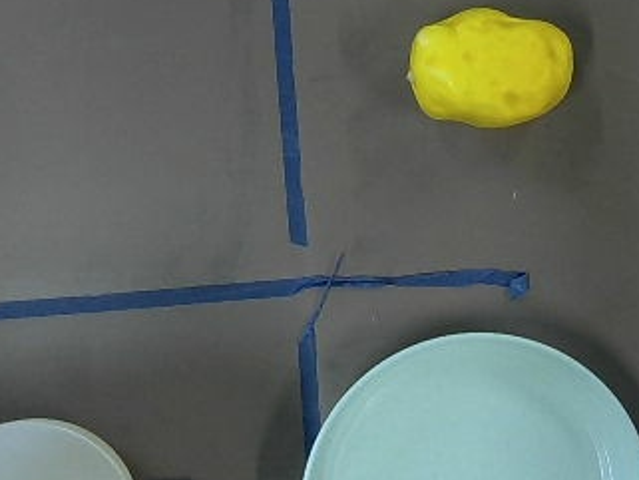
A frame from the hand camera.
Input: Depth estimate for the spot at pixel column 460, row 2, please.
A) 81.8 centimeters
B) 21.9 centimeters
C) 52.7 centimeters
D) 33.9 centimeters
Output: C
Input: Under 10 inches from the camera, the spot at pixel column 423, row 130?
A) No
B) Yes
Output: A
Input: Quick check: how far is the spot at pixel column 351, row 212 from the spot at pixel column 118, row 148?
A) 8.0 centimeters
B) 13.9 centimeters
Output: B
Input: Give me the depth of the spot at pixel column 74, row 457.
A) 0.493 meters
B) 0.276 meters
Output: A
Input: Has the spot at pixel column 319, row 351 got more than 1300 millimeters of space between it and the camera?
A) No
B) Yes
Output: A
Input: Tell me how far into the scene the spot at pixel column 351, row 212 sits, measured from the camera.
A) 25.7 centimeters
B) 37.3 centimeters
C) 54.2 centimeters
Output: C
